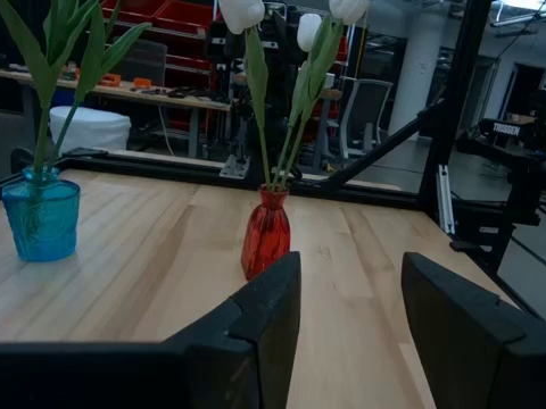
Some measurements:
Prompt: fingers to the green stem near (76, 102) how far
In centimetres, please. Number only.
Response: 41.3

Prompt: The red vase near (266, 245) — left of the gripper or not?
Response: yep

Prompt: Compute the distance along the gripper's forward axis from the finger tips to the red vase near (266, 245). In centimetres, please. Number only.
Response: 29.5

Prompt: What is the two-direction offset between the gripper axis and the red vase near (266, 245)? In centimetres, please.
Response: 7.7 to the left, 13.5 down

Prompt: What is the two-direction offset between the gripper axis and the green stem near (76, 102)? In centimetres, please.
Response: 27.5 to the left, 2.8 up

